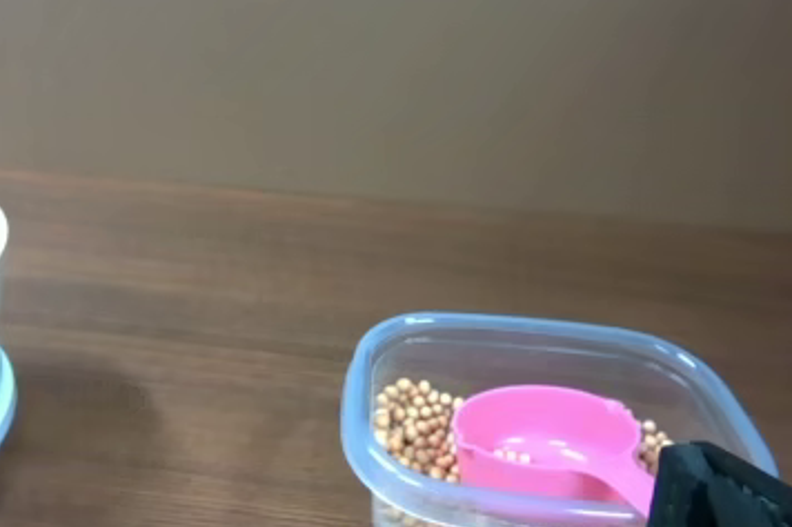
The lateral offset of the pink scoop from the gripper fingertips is 9.8 centimetres to the right.
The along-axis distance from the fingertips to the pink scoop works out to 18.0 centimetres.
